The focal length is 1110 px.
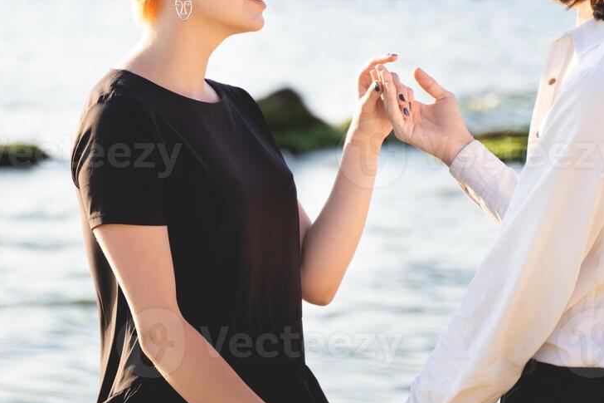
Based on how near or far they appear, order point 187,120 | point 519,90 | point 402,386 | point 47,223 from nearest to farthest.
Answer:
1. point 187,120
2. point 402,386
3. point 47,223
4. point 519,90

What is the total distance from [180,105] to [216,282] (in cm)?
41

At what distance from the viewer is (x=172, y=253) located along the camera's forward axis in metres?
2.38

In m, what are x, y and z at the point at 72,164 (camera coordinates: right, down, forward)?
(-0.50, -0.08, 2.40)

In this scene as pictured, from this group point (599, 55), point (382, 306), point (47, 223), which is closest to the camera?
point (599, 55)

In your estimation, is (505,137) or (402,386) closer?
(402,386)

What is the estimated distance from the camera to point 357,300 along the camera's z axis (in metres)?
8.12

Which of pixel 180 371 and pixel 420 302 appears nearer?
pixel 180 371

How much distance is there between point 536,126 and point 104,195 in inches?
35.4

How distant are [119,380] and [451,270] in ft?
22.3

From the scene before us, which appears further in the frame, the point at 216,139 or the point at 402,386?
the point at 402,386

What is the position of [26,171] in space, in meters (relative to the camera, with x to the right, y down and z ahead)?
(-3.17, -0.34, 12.63)

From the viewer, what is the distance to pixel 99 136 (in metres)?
2.32

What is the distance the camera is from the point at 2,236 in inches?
384

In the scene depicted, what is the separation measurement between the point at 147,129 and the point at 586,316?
37.9 inches

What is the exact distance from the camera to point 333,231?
2892 millimetres

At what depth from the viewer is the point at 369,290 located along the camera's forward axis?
838cm

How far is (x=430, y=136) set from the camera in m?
3.00

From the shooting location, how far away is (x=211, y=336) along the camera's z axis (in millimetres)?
2416

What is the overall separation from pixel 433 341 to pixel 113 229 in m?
5.35

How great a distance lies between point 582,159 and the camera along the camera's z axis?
6.75 feet

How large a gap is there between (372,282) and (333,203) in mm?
5729

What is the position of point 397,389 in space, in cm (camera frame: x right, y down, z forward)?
(55, 108, 648)
